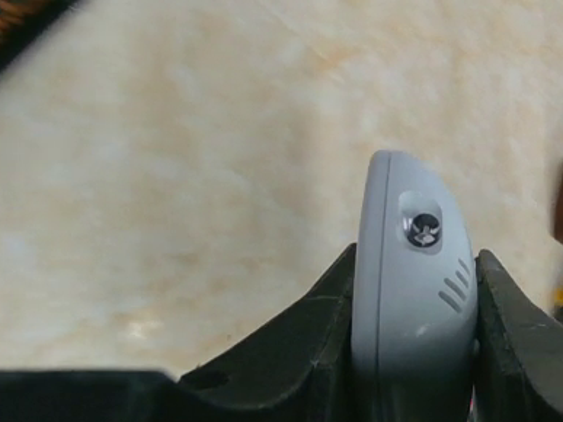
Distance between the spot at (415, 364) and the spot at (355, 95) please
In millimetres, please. Best guess: 410 millimetres.
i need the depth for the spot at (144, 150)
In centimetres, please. About 39.5 centimetres from the camera.
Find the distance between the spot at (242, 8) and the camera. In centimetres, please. Depth: 43.4 centimetres.
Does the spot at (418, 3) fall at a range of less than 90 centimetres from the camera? Yes.
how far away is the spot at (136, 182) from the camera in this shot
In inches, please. 15.4 inches or so.
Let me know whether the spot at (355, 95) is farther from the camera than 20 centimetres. Yes.
